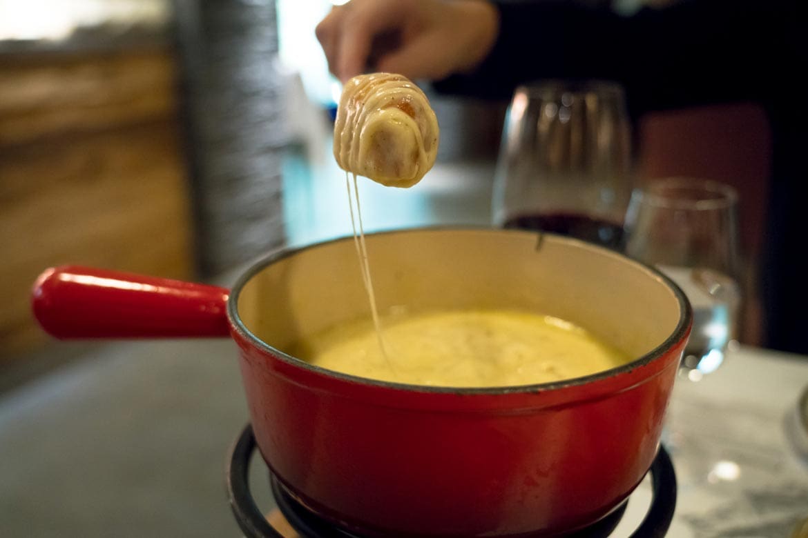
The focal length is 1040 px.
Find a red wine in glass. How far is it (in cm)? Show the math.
Pixel: (572, 227)
Edges: (509, 218), (622, 234)
Span in pixels = sqrt((622 - 509)**2 + (234 - 218)**2) = 114 px
True span ~ 7.2 cm
Distance = focal length * true span / span in pixels = 1040 * 7.2 / 114 = 65.7 cm
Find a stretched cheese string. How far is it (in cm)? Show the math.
Pixel: (366, 265)
Edges: (347, 172), (393, 370)
Span in pixels = sqrt((393 - 347)**2 + (370 - 172)**2) = 203 px
True span ~ 10.2 cm
Distance = focal length * true span / span in pixels = 1040 * 10.2 / 203 = 52.3 cm
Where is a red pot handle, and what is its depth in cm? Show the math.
Pixel: (125, 305)
Edges: (32, 298), (226, 312)
Span in pixels = sqrt((226 - 32)**2 + (312 - 298)**2) = 195 px
True span ~ 8.8 cm
Distance = focal length * true span / span in pixels = 1040 * 8.8 / 195 = 46.9 cm
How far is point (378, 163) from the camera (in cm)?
44.9
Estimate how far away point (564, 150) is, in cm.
65.1
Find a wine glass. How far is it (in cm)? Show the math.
Pixel: (692, 257)
Edges: (670, 178), (719, 365)
Span in pixels = sqrt((719 - 670)**2 + (365 - 178)**2) = 193 px
True span ~ 11.4 cm
Distance = focal length * true span / span in pixels = 1040 * 11.4 / 193 = 61.4 cm
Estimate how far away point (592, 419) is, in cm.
39.9
